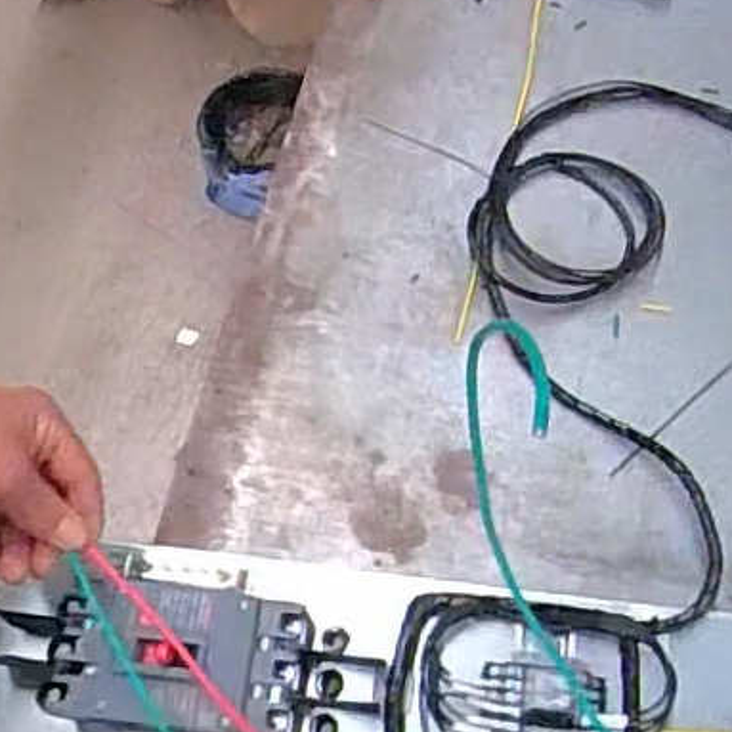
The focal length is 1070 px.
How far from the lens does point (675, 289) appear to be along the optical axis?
744 millimetres

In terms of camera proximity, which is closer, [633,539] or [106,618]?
[106,618]

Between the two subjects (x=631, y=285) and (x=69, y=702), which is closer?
(x=69, y=702)

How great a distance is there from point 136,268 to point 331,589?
86.5 centimetres

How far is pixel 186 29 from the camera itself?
5.159 feet

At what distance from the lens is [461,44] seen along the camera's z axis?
2.711 feet

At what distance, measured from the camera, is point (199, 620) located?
59.9 centimetres

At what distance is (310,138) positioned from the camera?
79.4 centimetres

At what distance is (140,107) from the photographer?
160.6 cm

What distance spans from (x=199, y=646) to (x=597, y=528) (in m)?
0.263

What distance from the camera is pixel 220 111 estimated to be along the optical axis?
58.39 inches

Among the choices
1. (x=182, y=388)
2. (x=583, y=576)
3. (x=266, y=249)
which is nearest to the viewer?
(x=583, y=576)

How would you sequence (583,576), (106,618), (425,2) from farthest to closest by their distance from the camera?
(425,2), (583,576), (106,618)

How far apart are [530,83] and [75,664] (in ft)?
1.686

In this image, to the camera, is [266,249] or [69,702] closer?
[69,702]

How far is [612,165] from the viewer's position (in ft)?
2.567

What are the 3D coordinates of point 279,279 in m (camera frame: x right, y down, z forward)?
(-0.061, -0.061, 0.756)

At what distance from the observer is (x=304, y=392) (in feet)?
2.393

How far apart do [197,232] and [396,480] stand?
79.6 centimetres

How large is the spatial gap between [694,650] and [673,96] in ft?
1.339

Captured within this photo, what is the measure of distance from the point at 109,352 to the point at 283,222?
28.11 inches

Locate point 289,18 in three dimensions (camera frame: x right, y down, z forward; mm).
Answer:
(-109, -496, 1504)

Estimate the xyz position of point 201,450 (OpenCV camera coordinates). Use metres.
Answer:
(-0.108, 0.055, 0.712)
